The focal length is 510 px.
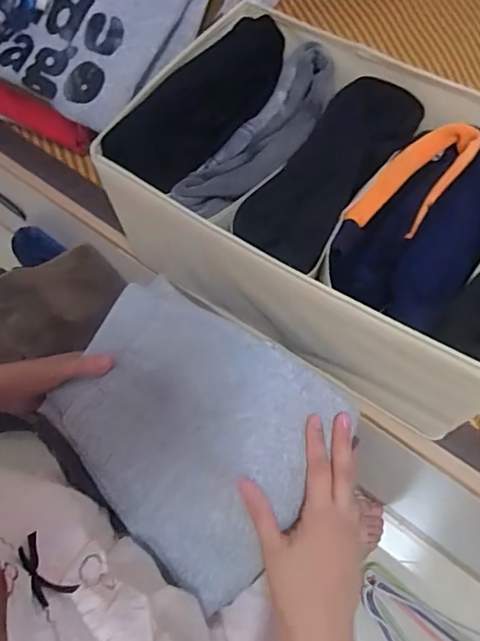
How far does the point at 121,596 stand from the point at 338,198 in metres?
0.363

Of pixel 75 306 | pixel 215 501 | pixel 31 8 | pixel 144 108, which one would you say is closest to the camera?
pixel 215 501

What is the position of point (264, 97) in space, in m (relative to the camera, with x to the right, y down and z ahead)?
(0.024, -0.214, 0.486)

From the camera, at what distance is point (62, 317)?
74.4cm

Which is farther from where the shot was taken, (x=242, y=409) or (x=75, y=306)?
(x=75, y=306)

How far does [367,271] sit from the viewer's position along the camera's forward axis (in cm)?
43.6

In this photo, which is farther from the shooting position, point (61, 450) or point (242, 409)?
point (61, 450)

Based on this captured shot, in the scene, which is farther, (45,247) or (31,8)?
(45,247)

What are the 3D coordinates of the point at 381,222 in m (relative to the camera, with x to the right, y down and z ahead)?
(0.129, -0.089, 0.460)

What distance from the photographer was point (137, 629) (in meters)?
0.289

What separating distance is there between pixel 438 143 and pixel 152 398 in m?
0.349

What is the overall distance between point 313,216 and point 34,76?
363 millimetres

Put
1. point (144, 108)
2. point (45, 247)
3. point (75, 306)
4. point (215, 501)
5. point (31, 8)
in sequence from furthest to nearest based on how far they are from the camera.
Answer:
point (45, 247) → point (75, 306) → point (31, 8) → point (144, 108) → point (215, 501)

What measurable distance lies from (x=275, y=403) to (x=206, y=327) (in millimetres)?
91

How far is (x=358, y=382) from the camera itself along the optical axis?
50.2 centimetres

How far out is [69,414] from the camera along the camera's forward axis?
0.463 m

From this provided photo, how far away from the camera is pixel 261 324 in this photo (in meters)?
0.521

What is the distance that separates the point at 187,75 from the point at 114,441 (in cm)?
34.8

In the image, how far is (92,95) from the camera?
0.567 m

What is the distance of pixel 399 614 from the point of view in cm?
75.2

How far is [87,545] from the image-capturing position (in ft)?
1.070

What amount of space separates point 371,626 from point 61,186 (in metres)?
0.771

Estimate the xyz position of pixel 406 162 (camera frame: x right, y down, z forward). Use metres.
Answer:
(0.156, -0.148, 0.474)
